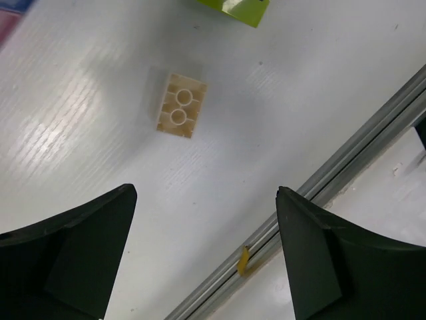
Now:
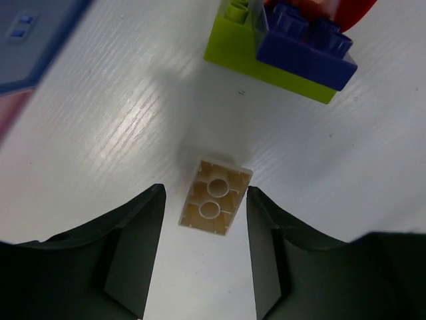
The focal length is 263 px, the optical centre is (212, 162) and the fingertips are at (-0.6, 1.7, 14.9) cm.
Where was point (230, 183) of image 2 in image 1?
[193, 94]
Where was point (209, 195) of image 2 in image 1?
[177, 103]
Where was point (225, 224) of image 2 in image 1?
[190, 129]
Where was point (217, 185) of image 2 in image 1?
[183, 95]
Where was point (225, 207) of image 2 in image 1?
[190, 115]
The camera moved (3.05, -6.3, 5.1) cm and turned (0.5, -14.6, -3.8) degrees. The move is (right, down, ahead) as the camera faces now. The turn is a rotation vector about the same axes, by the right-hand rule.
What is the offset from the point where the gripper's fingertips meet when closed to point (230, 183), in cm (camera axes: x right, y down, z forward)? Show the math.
In image 1: (193, 94)
Lens distortion: small
With the camera's turn undone = (193, 94) rotated by (-0.5, 14.6, 3.8) degrees = (265, 96)
Parallax in y = 96 - 183 = -87 px
Pixels from centre = 96 - 162 = -66 px
Depth = (focal length * move down - pixels from centre * move ahead) / parallax = (263 * (-6.3) - (-66) * 5.1) / (-87) = (-1656.9 - (-336.6)) / (-87) = -1320.3 / (-87) = 15.2 cm
Right of the camera = (x - centre x) * depth / focal length = (230 - 212) * 15.2 / 263 = 1.0 cm
Down from the camera = (y - centre y) * depth / focal length = (183 - 162) * 15.2 / 263 = 1.2 cm
From the fingertips = (right, down, depth) - fingertips = (1.0, 1.2, 15.2) - (-0.6, 1.7, 14.9) = (1.6, -0.5, 0.3) cm
Is that point where the fingertips would close? maybe
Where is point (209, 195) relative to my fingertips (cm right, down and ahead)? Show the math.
In image 1: (177, 103)
Lens distortion: small
With the camera's turn undone = (177, 103) rotated by (-0.5, 14.6, 3.8) degrees = (248, 105)
Parallax in y = 105 - 195 = -90 px
Pixels from centre = 105 - 162 = -57 px
Depth = (focal length * move down - pixels from centre * move ahead) / parallax = (263 * (-6.3) - (-57) * 5.1) / (-90) = (-1656.9 - (-290.7)) / (-90) = -1366.2 / (-90) = 15.2 cm
Right of the camera = (x - centre x) * depth / focal length = (209 - 212) * 15.2 / 263 = -0.2 cm
Down from the camera = (y - centre y) * depth / focal length = (195 - 162) * 15.2 / 263 = 1.9 cm
From the fingertips = (right, down, depth) - fingertips = (-0.2, 1.9, 15.2) - (-0.6, 1.7, 14.9) = (0.4, 0.2, 0.3) cm
Is that point where the fingertips would close? yes
